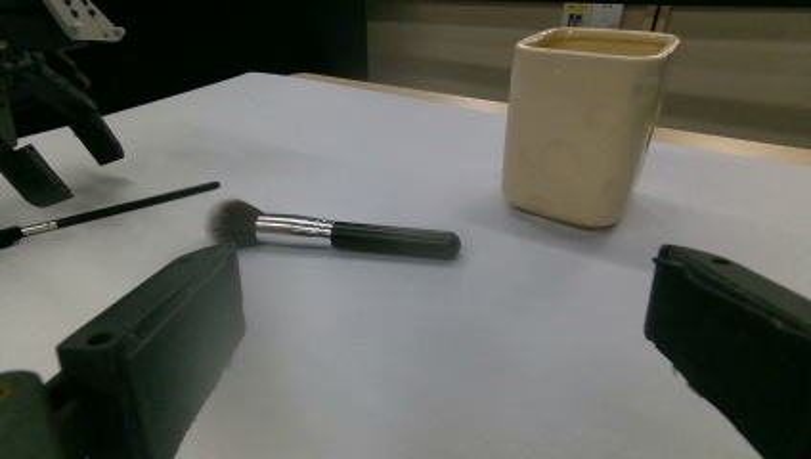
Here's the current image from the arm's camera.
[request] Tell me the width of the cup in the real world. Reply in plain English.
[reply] Looks like 8.4 cm.
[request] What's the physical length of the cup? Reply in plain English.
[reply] Roughly 13.2 cm at its longest.
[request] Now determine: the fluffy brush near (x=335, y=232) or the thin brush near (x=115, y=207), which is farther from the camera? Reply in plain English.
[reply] The thin brush is further.
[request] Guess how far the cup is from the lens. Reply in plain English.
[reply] The cup sits about 23.1 cm away.
